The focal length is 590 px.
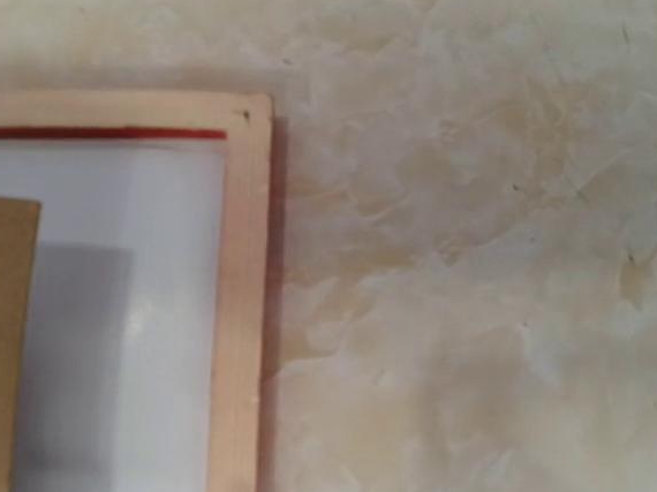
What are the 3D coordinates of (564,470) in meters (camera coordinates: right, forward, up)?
(0.089, 0.205, -0.084)

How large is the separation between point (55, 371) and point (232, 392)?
0.228 feet

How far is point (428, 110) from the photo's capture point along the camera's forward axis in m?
0.230

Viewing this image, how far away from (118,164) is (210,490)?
0.125m

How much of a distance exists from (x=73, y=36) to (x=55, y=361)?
0.134 meters

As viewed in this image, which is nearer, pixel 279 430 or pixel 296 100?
pixel 279 430

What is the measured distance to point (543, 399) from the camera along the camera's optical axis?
0.687ft

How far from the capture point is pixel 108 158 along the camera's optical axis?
0.218 meters

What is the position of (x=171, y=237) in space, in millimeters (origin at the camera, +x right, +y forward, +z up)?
(-58, 213, 3)

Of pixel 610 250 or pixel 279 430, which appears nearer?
pixel 279 430

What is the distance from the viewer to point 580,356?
214 mm

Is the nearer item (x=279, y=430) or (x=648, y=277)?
(x=279, y=430)

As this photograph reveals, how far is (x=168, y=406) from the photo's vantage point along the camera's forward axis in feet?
0.658

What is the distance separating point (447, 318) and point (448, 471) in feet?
0.183

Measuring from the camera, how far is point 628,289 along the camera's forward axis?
220mm

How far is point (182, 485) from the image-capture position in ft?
0.640

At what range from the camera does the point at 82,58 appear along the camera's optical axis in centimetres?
22.6

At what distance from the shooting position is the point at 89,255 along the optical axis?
0.210 meters

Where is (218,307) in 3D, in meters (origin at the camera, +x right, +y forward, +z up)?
(-0.037, 0.197, -0.021)

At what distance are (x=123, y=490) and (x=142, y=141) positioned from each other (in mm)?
130

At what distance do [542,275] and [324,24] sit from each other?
13.4cm
